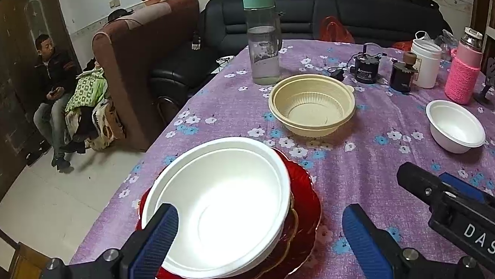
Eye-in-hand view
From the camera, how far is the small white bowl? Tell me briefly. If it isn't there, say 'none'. Roughly 33.9 centimetres.
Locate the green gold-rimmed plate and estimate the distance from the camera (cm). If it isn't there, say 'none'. none
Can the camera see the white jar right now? yep
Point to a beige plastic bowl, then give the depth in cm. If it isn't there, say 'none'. [312, 105], 43.5 centimetres
